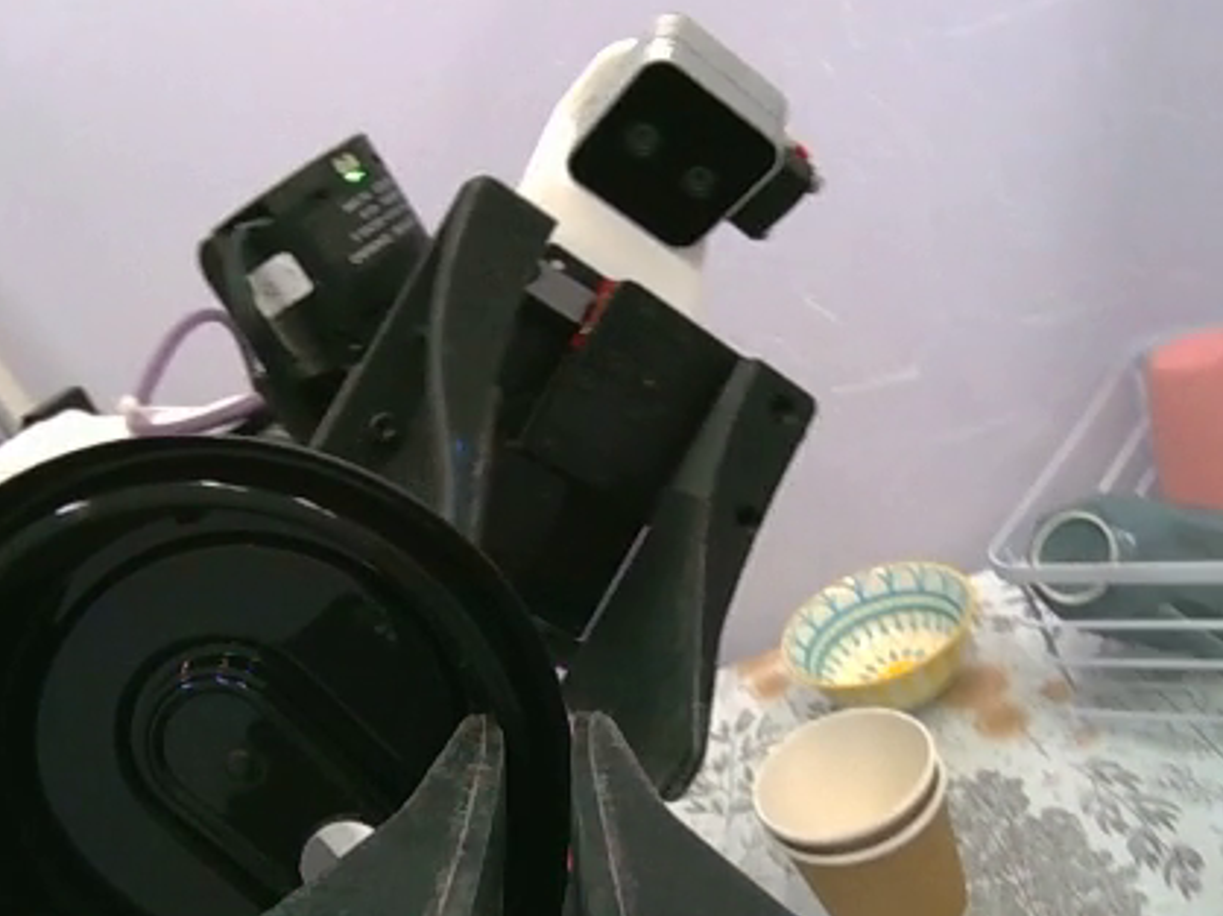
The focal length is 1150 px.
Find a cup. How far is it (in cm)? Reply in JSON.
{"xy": [852, 785], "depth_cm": 53.3}
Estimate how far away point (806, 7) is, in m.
0.680
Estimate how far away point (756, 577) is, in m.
0.855
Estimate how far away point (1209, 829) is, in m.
0.545
